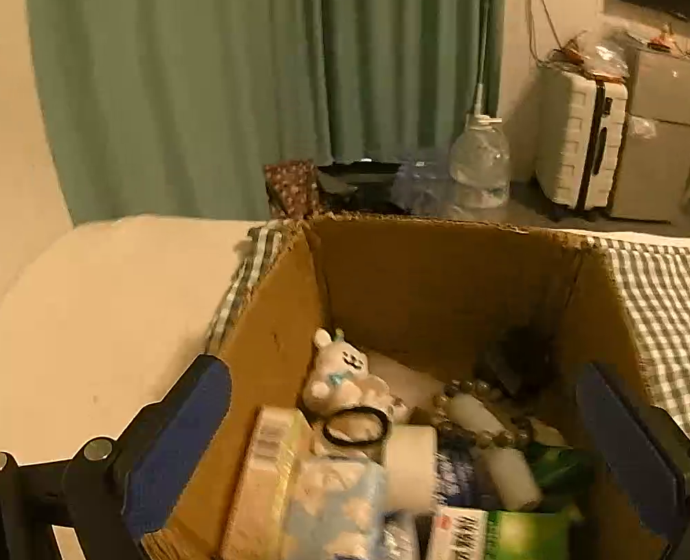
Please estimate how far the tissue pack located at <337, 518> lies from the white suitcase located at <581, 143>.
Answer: Somewhere around 168.4 cm.
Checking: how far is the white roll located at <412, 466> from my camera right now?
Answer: It's about 21.9 cm away.
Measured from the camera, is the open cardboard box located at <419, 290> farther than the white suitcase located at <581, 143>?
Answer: No
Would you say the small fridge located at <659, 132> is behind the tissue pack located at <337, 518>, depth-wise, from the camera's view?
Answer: Yes
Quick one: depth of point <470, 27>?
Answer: That's 161.5 cm.
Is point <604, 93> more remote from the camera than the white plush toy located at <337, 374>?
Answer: Yes
